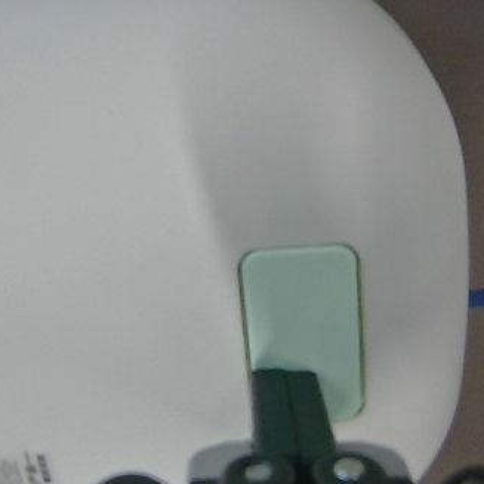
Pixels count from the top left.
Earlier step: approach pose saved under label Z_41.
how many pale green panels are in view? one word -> One
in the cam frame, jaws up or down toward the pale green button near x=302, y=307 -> Up
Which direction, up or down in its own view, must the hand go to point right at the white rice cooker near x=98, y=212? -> Up
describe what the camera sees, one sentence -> A dark gripper is touching or hovering over a pale green rounded panel on a smooth white object, with a brown surface at the right edge.
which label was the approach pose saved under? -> Z_41
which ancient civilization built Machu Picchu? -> The Inca
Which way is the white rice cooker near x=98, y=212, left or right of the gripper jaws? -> Left
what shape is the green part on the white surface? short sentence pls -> It is a rectangle with rounded corners.
